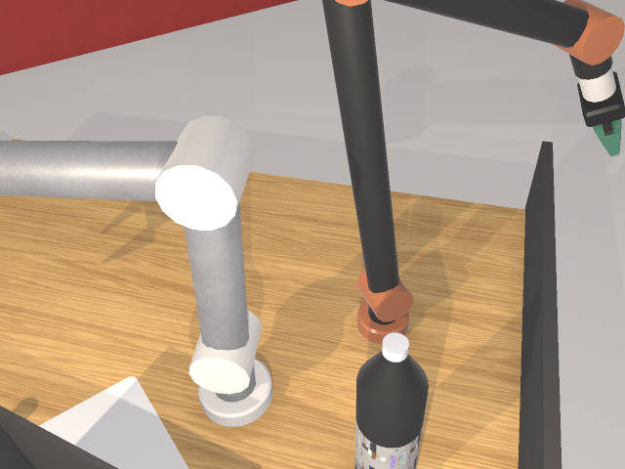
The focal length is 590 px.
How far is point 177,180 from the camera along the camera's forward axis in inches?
24.68

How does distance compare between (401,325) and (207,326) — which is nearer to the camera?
(207,326)

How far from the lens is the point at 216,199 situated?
25.14 inches

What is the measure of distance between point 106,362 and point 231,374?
0.314 m

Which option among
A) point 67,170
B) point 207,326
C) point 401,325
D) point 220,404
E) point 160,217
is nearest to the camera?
point 67,170

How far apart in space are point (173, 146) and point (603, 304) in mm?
1677

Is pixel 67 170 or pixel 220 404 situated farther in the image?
pixel 220 404

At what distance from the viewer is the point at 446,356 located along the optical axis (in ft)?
3.376

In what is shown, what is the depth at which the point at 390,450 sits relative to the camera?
0.747 m

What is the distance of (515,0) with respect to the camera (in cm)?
73.5

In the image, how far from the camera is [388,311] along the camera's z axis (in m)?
0.997

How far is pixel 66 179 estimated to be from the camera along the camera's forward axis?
27.41 inches

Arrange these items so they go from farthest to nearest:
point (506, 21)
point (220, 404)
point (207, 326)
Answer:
point (220, 404), point (207, 326), point (506, 21)

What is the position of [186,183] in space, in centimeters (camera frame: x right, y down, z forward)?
(-13.5, -5.5, 62.8)

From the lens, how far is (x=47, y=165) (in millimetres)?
700

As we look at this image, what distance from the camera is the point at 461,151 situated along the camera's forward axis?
2566mm

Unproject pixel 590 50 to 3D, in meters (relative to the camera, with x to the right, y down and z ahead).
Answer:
(0.390, -0.258, 0.826)

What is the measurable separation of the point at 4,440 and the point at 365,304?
0.605 m

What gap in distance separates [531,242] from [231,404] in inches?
24.80

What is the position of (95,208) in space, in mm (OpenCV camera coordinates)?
(-509, -61, 1379)

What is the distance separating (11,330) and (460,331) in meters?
0.838

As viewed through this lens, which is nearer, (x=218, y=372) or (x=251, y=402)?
(x=218, y=372)

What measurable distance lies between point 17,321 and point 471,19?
96.4cm
